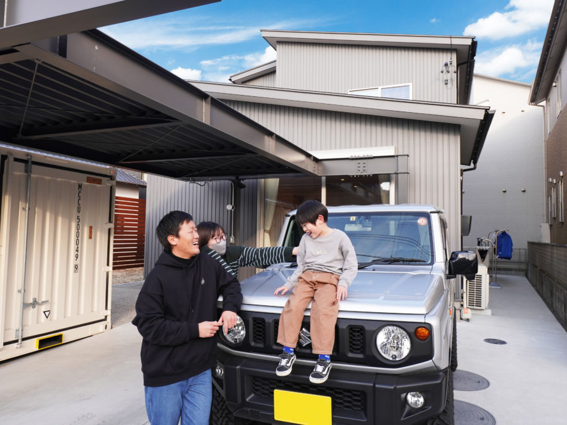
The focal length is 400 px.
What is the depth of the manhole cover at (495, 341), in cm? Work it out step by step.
Edges: (483, 340), (507, 342)
True size ≈ 36.5 cm
Size in the image = √((507 − 483)² + (342 − 340)²) = 24 px
Depth = focal length × true size ÷ size in the image = 400 × 36.5 ÷ 24 = 608.3 cm
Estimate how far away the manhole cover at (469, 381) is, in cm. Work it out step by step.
Edges: (453, 380), (489, 383)
True size ≈ 40.7 cm
Size in the image = √((489 − 453)² + (383 − 380)²) = 36 px
Depth = focal length × true size ÷ size in the image = 400 × 40.7 ÷ 36 = 452.2 cm
